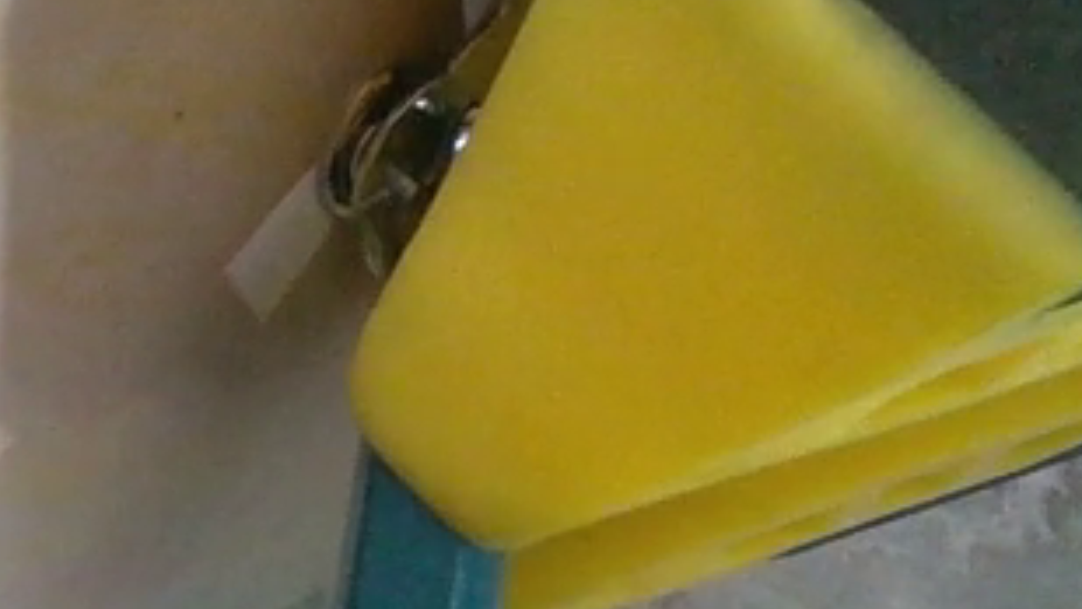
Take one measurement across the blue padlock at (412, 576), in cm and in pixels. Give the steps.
Real size: about 1.0 cm
Edges: (344, 567), (503, 590)
Size in the image = sqrt((503 - 344)^2 + (590 - 567)^2) = 161 px
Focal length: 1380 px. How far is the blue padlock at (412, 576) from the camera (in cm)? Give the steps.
Distance = focal length * real size / size in the image = 1380 * 1.0 / 161 = 8.6 cm
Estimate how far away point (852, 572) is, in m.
0.332
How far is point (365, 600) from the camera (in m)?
0.086
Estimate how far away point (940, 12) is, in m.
0.067
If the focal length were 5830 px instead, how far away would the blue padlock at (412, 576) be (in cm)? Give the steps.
Distance = focal length * real size / size in the image = 5830 * 1.0 / 161 = 36.2 cm
